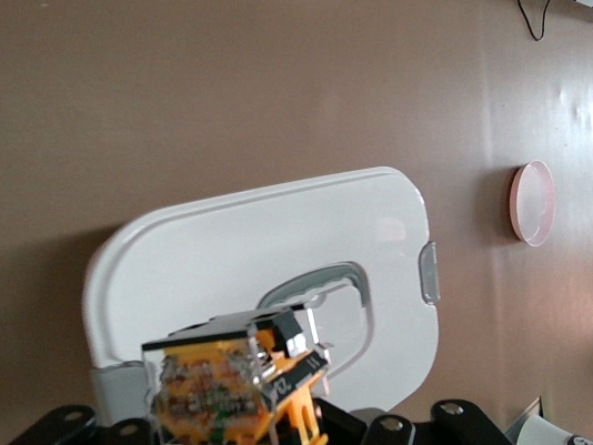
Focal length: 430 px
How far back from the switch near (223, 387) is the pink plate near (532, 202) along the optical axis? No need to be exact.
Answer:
815 mm
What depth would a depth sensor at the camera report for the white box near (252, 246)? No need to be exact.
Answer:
323 mm
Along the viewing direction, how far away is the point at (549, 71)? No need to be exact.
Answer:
967 mm
